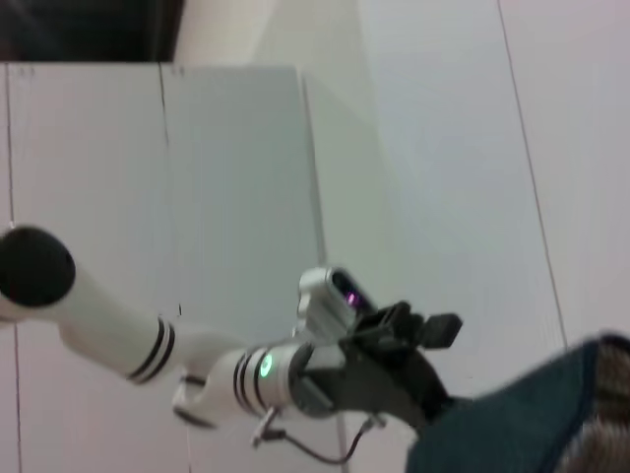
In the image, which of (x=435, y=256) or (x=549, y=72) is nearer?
(x=549, y=72)

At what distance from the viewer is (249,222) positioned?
1527 millimetres

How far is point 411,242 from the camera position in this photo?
42.94 inches

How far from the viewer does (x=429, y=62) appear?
1.005 metres

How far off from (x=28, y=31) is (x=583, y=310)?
3600 millimetres

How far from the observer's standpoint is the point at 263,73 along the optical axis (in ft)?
5.273

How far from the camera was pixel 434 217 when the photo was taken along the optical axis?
3.342 ft

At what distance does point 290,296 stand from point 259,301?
8.1 cm

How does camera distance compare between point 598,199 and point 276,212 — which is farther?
point 276,212

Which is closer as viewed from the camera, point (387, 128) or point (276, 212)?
point (387, 128)

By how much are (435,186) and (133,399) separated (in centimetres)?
86.8

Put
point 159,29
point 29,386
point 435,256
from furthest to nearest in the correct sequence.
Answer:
point 159,29, point 29,386, point 435,256

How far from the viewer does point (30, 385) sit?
1349mm

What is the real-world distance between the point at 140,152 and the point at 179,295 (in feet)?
1.225

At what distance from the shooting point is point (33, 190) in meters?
1.426

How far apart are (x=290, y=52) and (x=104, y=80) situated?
498 mm

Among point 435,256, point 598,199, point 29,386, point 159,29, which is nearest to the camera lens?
point 598,199

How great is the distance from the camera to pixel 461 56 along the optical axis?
930mm

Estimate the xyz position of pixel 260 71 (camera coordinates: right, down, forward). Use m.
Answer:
(-0.165, -0.449, 1.605)

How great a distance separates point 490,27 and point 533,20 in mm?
85

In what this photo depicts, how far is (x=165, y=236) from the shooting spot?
1477 mm

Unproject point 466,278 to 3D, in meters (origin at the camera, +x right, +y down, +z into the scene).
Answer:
(0.229, 0.063, 0.950)

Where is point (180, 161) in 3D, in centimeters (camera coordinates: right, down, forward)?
(-36.0, -19.7, 152.0)
